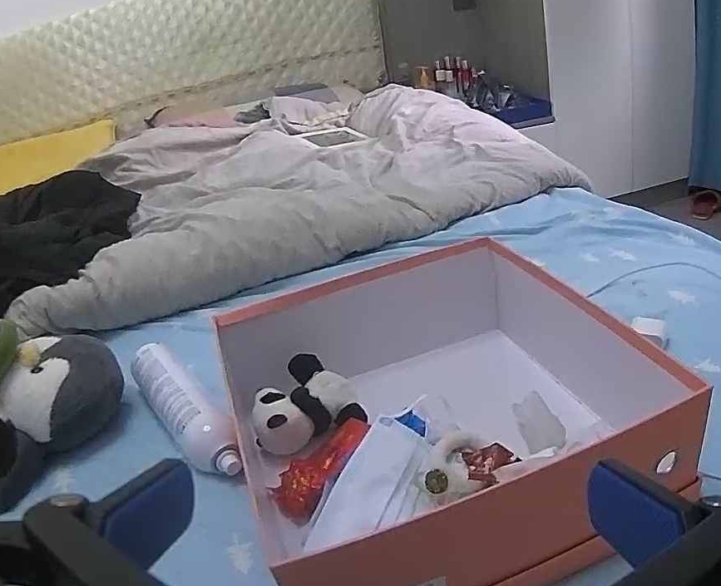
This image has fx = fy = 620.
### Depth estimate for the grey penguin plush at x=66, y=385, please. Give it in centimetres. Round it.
Approximately 60 cm.

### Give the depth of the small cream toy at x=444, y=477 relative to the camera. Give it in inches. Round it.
18 in, roughly.

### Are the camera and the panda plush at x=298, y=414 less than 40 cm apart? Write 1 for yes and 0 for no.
0

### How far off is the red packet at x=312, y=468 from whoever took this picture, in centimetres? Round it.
It's about 51 cm away.

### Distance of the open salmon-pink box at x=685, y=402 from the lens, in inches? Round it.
The camera is 14 in from the open salmon-pink box at x=685, y=402.

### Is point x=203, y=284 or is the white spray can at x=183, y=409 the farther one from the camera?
Point x=203, y=284 is the more distant one.

